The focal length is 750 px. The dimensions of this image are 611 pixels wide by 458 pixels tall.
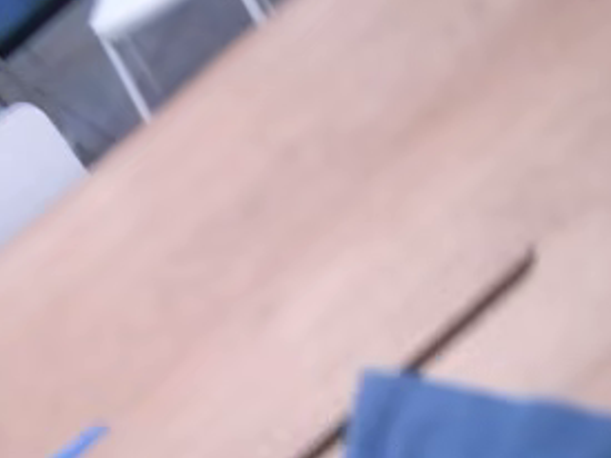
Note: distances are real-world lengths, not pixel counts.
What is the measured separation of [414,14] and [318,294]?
370 millimetres

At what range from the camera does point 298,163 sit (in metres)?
0.715

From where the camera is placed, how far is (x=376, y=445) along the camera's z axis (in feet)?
1.488

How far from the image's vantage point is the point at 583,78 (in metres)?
0.631

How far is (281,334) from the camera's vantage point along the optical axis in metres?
0.559

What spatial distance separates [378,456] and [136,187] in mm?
474

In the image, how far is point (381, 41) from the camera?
81.1 centimetres

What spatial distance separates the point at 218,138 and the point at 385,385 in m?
0.410

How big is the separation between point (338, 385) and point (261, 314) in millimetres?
106

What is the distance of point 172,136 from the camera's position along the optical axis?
0.874 metres

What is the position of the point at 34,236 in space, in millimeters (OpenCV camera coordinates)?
(-314, 6, 848)

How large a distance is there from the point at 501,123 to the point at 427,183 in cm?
7.3

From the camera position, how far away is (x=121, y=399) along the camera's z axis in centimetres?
57.9

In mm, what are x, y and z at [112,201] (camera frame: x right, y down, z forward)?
(-213, -33, 825)

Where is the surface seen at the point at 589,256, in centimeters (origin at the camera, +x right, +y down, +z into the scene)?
(16.9, 1.9, 50.0)

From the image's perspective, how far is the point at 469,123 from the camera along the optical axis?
650mm

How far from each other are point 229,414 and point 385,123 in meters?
0.308

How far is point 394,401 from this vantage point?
474 millimetres
